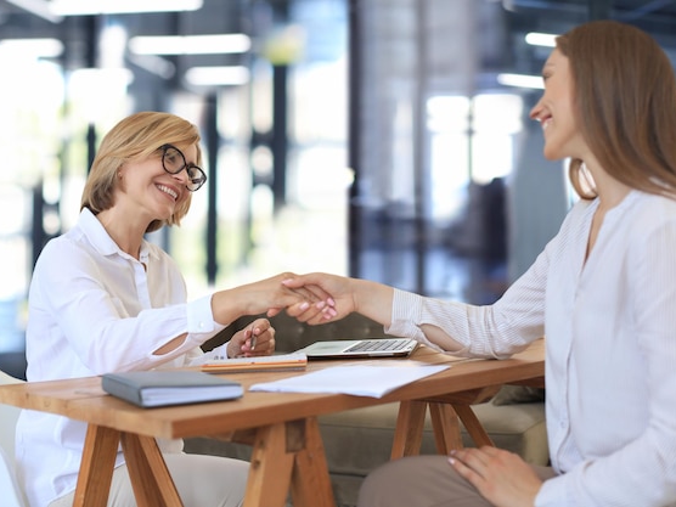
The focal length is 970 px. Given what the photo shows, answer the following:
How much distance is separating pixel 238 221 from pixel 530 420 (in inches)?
159

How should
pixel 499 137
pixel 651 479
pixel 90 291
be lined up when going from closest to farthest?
pixel 651 479, pixel 90 291, pixel 499 137

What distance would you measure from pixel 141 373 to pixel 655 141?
0.99 metres

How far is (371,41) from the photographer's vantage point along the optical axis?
708 centimetres

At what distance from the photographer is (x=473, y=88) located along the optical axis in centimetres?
690

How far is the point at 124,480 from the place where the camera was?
7.04 ft

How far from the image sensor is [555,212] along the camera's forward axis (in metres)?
6.76

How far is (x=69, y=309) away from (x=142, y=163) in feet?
1.78

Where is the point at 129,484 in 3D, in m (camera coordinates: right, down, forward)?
(-0.46, 0.51, 2.14)

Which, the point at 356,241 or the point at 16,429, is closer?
the point at 16,429

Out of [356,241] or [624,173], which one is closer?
[624,173]

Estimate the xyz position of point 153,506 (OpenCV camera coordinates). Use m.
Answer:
(-0.39, 0.54, 2.06)

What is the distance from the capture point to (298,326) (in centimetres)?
426

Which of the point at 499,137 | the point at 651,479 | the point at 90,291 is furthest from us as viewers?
the point at 499,137

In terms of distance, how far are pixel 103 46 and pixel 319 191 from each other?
207cm

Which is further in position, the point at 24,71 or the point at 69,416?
the point at 24,71

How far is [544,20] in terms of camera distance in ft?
22.6

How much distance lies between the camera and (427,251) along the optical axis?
6955 millimetres

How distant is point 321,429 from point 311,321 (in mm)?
1333

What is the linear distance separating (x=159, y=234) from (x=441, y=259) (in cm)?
211

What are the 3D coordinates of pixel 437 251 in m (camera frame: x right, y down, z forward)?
(0.71, -0.02, 6.95)

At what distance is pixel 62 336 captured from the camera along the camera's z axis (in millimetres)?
2339

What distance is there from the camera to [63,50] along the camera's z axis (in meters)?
7.53
